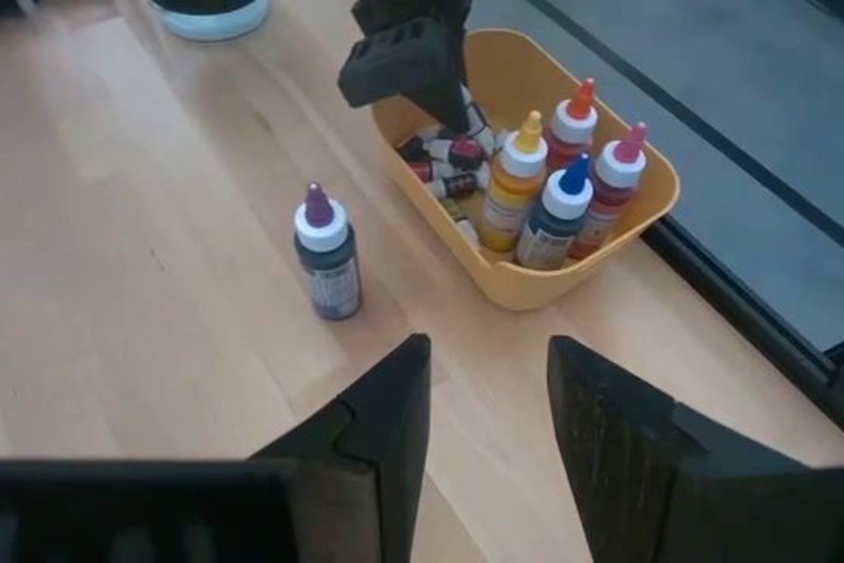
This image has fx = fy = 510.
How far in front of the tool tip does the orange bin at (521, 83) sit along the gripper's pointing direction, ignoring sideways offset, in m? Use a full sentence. Moving straight along its axis, the tool tip reaches the level of the orange bin at (521, 83) after 0.348 meters.
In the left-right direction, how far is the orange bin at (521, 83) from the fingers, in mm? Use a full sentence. The arm's lateral step to align the jaws with the orange bin at (521, 83) is 50 millimeters right.
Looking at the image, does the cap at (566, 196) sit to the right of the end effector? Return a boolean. True
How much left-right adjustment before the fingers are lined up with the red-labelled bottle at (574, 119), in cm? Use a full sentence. To line the gripper up with the red-labelled bottle at (574, 119), it needs to move 7.2 centimeters right.
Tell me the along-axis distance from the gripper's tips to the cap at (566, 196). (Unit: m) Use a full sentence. In the pointing direction, the distance still to close between the jaws and the cap at (566, 196) is 0.200 meters.
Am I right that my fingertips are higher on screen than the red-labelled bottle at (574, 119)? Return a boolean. False.
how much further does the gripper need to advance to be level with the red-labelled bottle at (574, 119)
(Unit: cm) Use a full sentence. Ignoring sideways offset, the red-labelled bottle at (574, 119) is ahead of the fingertips along the gripper's axis by 24.7 centimeters.
